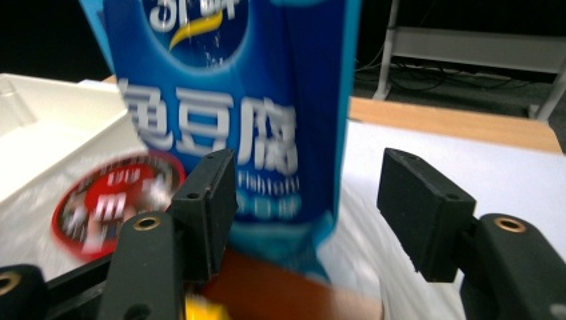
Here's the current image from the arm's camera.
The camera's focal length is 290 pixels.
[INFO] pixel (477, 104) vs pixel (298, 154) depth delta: 135 centimeters
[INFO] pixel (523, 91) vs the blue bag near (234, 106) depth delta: 139 centimeters
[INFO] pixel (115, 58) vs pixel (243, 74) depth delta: 3 centimeters
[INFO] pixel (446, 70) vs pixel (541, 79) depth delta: 27 centimeters
